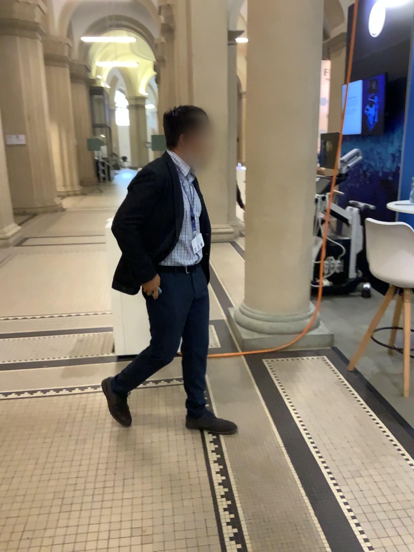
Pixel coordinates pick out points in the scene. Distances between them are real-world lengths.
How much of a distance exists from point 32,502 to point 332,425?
5.16ft

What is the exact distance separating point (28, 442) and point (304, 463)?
1.46 m

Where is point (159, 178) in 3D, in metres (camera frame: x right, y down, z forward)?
(-0.22, -0.44, 2.11)

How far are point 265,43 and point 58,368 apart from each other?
8.75ft

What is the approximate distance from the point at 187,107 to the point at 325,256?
292 centimetres

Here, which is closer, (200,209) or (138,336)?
(200,209)

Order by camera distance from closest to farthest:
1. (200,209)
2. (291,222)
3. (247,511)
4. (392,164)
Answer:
(247,511)
(200,209)
(291,222)
(392,164)

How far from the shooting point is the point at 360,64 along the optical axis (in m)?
4.68

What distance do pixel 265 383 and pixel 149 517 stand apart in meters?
1.30

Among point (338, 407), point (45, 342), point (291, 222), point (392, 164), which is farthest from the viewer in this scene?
point (392, 164)

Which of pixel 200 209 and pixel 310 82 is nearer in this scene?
pixel 200 209

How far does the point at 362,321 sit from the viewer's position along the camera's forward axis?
4.04 m

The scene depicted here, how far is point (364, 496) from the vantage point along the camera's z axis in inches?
80.9

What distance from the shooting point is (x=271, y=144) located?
3.24 metres

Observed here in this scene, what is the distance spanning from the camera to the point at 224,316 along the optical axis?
3957 millimetres

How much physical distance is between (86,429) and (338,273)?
3056 mm

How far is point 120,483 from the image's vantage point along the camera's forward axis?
7.13 feet

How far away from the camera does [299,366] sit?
10.8 ft

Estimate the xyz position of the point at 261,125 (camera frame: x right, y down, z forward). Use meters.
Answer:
(0.37, -1.05, 3.24)

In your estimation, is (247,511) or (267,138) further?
(267,138)

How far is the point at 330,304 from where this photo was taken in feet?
14.7

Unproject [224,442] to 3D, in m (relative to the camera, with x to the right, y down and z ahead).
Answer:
(0.09, 0.89, 2.44)

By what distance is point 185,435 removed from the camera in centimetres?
252
